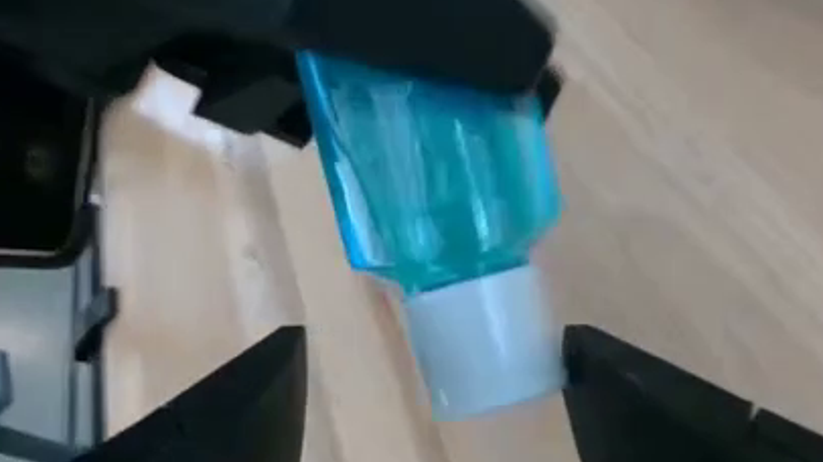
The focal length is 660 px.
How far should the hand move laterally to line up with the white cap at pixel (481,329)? right by 6 millimeters
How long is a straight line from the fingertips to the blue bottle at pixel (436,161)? 32 millimeters
